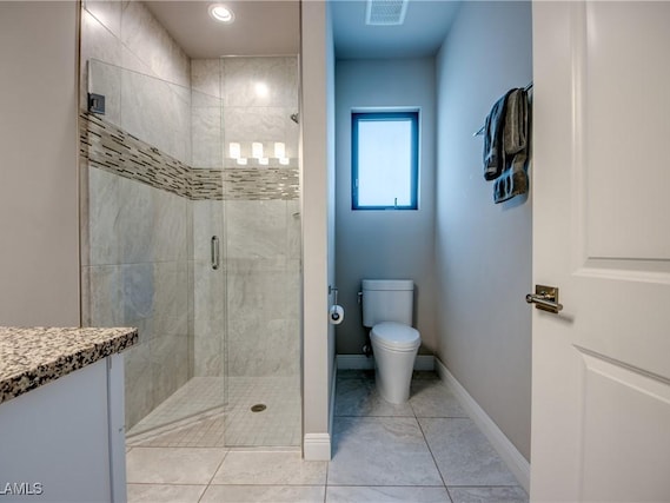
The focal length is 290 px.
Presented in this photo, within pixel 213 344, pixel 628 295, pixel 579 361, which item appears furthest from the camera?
pixel 213 344

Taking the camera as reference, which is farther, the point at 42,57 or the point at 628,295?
the point at 42,57

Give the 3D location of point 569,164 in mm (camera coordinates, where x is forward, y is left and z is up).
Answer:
(696, -577, 214)

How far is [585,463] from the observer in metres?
0.67

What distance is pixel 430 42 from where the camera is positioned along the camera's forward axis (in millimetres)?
2355

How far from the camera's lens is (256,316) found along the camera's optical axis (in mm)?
2169

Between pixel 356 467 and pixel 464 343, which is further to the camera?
pixel 464 343

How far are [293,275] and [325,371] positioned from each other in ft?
2.45

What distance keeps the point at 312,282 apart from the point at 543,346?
0.95m

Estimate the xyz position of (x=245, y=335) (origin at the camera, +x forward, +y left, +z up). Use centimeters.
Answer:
(215, 67, -63)

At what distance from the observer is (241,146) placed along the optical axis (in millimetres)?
2109

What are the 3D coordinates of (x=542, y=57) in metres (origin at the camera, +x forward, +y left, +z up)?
(0.79, -0.58, 0.55)

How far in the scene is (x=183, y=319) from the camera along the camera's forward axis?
2.16 meters

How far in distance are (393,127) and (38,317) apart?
109 inches

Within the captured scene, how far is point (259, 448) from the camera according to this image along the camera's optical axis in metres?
1.52

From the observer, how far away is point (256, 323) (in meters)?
2.16

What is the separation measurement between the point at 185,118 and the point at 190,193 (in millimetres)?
554

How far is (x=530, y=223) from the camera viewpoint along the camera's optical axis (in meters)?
1.20

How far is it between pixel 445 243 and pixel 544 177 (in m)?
1.55

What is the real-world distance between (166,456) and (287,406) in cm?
65

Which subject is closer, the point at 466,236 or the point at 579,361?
the point at 579,361

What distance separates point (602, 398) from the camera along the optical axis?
24.9 inches

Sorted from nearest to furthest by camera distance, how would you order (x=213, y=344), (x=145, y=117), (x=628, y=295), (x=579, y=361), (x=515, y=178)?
(x=628, y=295) < (x=579, y=361) < (x=515, y=178) < (x=145, y=117) < (x=213, y=344)
